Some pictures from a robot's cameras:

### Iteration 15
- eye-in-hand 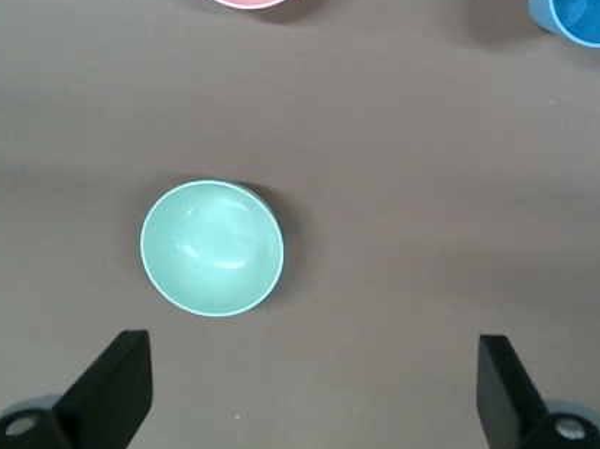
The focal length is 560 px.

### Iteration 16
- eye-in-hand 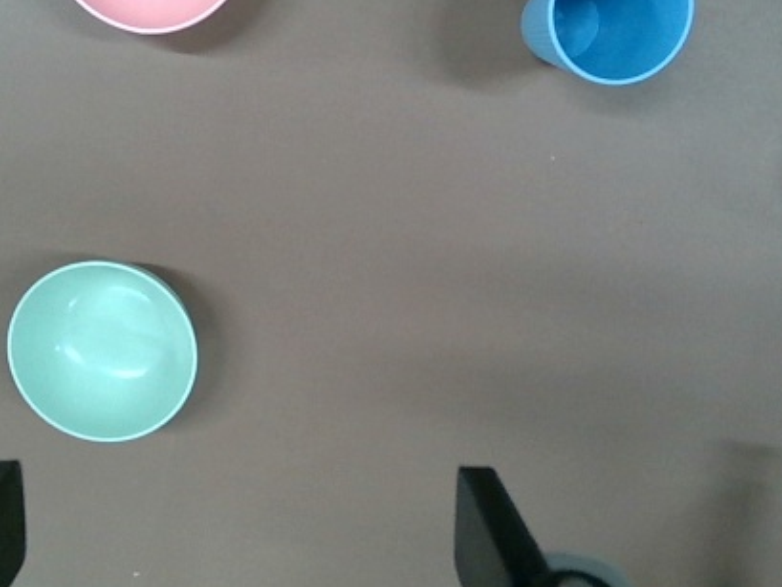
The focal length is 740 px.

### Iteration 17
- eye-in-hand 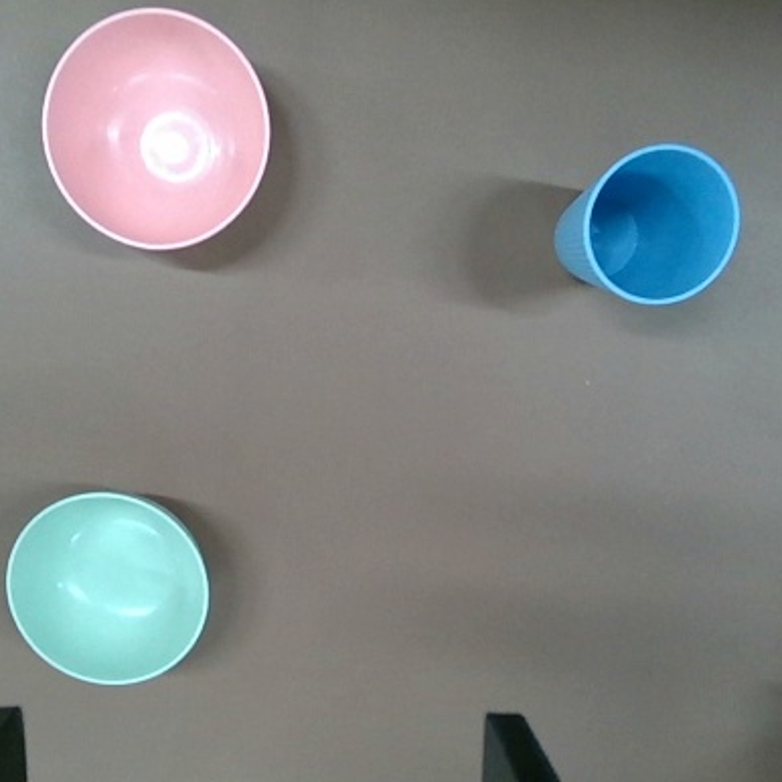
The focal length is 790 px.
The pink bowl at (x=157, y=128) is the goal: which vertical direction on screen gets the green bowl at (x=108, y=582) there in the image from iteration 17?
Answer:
up
